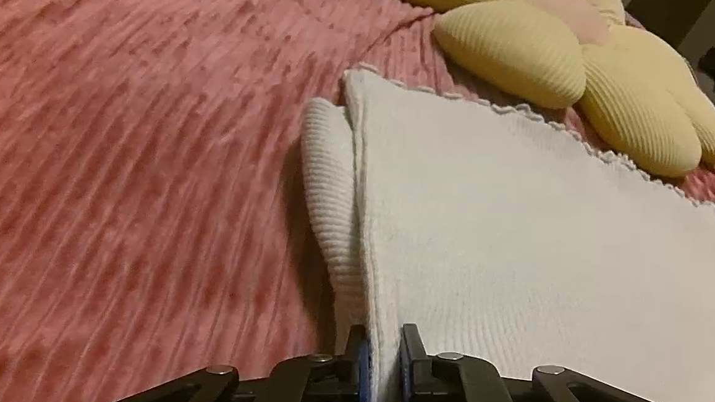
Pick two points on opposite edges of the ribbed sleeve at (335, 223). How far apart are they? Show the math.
Actual size ≈ 2.0 cm
Edges: (310, 225), (357, 222)
Size in the image = √((357 − 310)² + (225 − 222)²) = 47 px
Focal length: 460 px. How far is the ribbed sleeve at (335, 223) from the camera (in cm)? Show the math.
Depth = focal length × actual size / size in the image = 460 × 2.0 / 47 = 19.6 cm
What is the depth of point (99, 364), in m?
0.158
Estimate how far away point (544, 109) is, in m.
0.404
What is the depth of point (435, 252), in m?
0.203
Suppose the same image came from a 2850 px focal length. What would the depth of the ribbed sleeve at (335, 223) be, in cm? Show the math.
Depth = focal length × actual size / size in the image = 2850 × 2.0 / 47 = 121.3 cm
